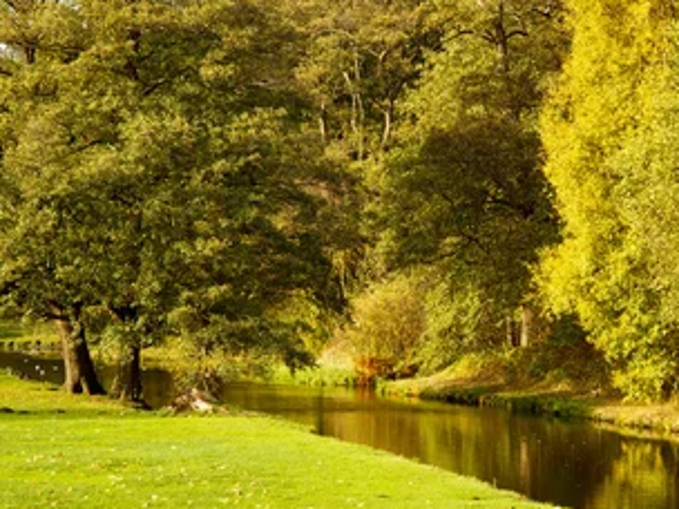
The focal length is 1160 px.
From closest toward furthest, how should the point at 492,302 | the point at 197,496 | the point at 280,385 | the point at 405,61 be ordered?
the point at 197,496 < the point at 492,302 < the point at 280,385 < the point at 405,61

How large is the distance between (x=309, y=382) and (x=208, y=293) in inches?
921

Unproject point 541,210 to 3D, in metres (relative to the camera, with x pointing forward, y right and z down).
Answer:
(51.76, 9.09, -1.96)

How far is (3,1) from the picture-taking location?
159ft

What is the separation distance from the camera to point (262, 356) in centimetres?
3900

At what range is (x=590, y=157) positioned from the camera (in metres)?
42.3

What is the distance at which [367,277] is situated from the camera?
213 feet

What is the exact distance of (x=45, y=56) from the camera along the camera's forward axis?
45594 mm

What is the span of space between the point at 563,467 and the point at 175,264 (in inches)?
632

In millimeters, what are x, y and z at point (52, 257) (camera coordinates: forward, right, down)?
(40883, -9810, 116)

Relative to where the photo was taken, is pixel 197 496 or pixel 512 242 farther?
pixel 512 242

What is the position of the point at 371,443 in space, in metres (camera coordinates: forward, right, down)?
(35.63, 1.00, 5.78)

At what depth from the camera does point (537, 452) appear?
110ft

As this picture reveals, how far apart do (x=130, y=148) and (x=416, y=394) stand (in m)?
20.3

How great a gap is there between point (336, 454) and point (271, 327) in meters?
13.8

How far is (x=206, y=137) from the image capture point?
41.3 m

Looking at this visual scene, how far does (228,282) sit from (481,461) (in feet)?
43.3

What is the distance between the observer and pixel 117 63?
42334 mm

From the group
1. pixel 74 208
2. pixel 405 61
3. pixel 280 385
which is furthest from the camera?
pixel 405 61

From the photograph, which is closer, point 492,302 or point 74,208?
point 74,208

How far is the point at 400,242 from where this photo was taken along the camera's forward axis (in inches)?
2077

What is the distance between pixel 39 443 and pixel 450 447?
41.8ft

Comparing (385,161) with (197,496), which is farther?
(385,161)
